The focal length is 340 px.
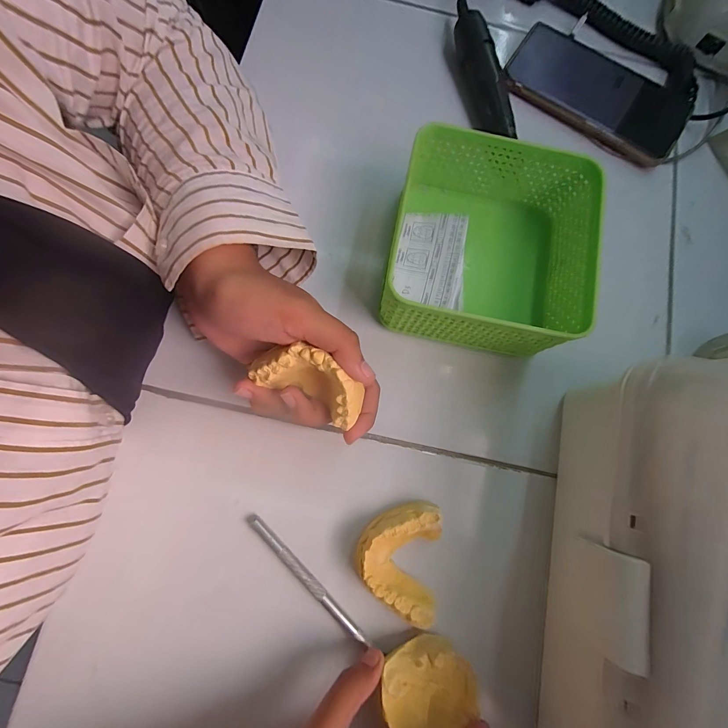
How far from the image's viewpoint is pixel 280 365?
19.1 centimetres

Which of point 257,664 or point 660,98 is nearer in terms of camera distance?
point 257,664

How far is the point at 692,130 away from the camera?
0.317 metres

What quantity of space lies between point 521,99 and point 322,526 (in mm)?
398

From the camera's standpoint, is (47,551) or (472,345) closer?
(47,551)

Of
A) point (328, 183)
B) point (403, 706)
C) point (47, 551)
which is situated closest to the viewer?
point (47, 551)

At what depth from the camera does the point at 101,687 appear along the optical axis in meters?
0.213

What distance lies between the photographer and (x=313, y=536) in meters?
0.236

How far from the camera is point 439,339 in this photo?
258 millimetres

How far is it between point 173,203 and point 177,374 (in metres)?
0.117

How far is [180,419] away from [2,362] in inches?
4.31

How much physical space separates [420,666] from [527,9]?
22.11 inches

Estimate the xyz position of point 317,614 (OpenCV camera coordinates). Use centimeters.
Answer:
(-3.1, 16.6, 22.7)

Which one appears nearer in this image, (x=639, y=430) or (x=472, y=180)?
(x=639, y=430)

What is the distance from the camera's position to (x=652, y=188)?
0.320m

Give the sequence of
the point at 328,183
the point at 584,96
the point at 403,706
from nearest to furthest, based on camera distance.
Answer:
the point at 403,706 < the point at 584,96 < the point at 328,183

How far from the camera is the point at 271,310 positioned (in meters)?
0.173

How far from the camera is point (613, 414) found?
0.206 m

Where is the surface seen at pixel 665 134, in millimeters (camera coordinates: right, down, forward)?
(260, -198, 295)

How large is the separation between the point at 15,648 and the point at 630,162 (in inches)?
21.57

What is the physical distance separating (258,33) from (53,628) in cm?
57.2

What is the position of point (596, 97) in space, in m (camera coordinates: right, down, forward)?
(0.204, -0.234, 0.301)

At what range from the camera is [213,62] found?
9.11 inches
